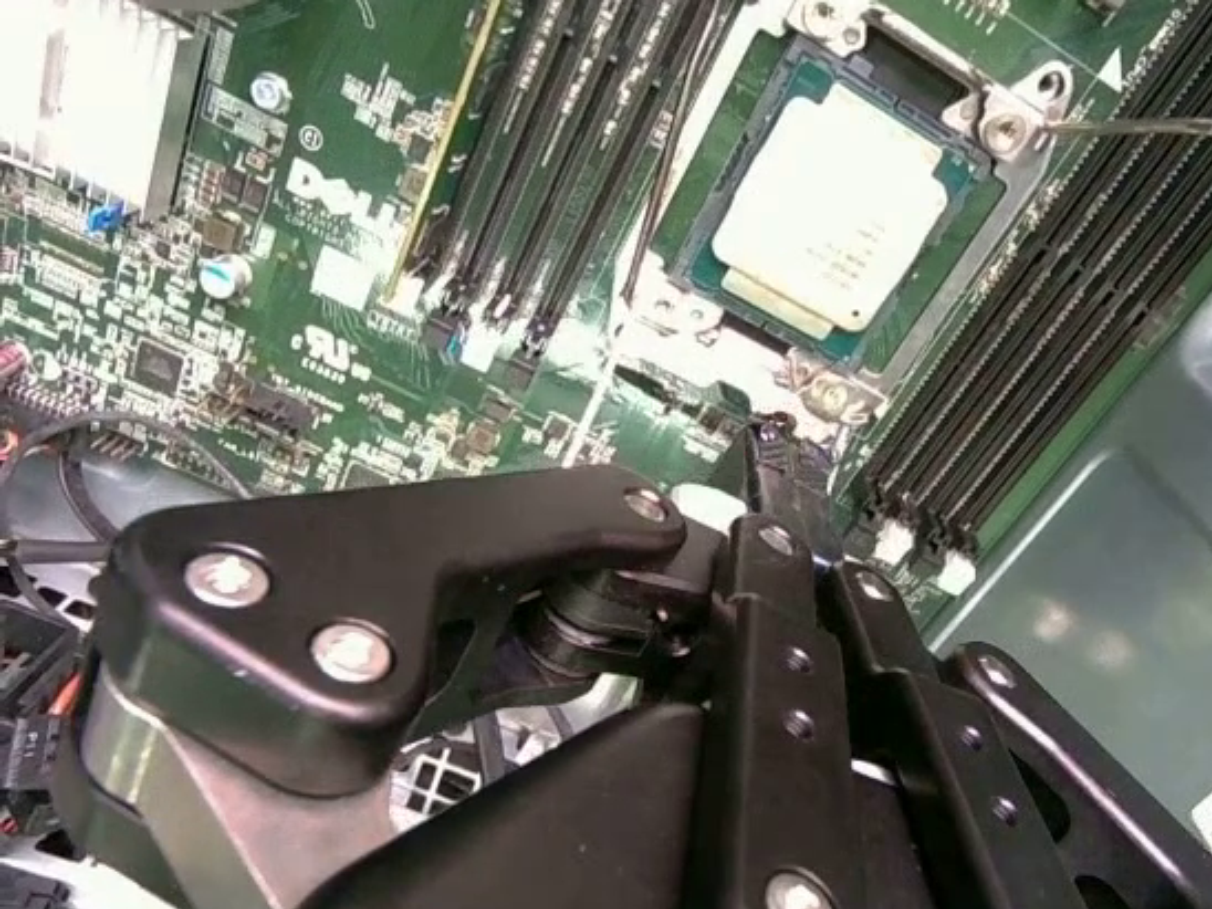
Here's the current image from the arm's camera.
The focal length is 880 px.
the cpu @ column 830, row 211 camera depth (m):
0.194
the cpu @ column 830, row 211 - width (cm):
4.2
